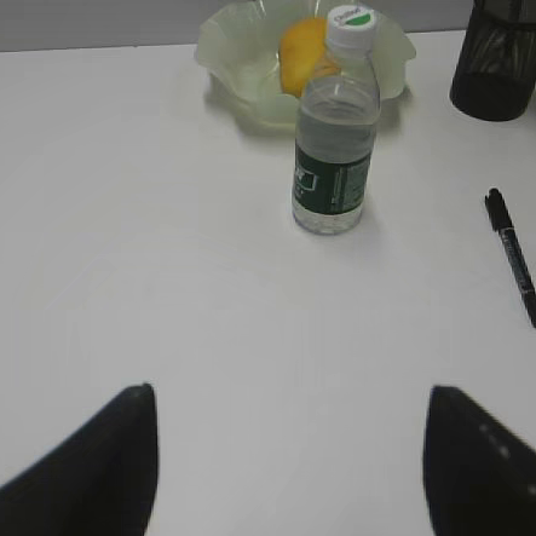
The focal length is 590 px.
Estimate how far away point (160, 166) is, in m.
0.541
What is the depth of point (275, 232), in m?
0.490
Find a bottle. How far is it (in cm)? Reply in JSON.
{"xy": [341, 93], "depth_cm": 39.9}
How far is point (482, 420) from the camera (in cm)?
10.0
